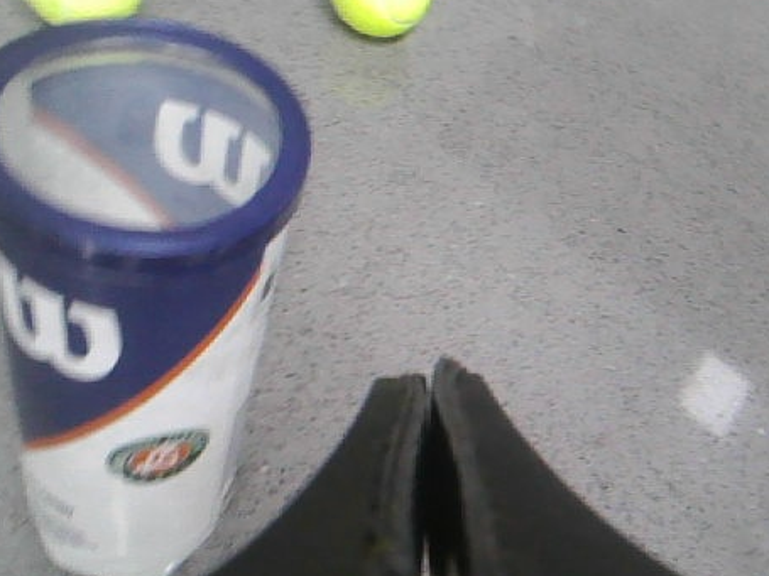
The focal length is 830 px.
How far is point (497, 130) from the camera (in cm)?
52.7
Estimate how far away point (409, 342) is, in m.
0.413
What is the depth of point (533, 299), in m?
0.451
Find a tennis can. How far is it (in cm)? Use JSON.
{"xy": [130, 309], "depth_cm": 18.1}
